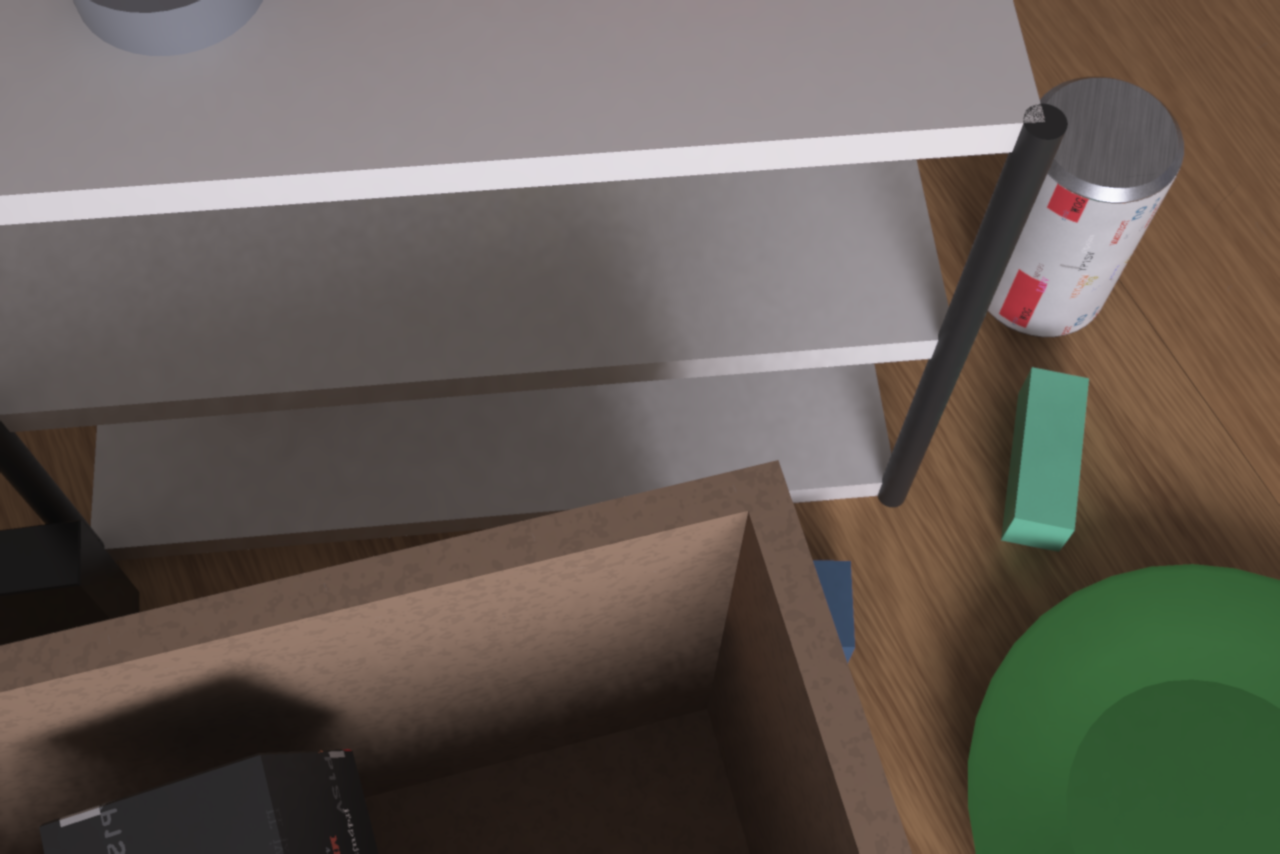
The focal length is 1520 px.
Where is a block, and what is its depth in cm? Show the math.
Position in the image: (1045, 460)
Endpoints: (1036, 546), (1057, 372)
Size in pixels = sqrt((1057 - 1036)^2 + (546 - 372)^2) = 175 px
True size: about 8.2 cm
Depth = focal length * true size / size in pixels = 1520 * 8.2 / 175 = 71.2 cm
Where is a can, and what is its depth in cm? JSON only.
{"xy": [1089, 205], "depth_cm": 63.8}
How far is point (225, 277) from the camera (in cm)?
57.7
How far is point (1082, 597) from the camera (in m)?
0.655
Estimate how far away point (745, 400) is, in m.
0.706
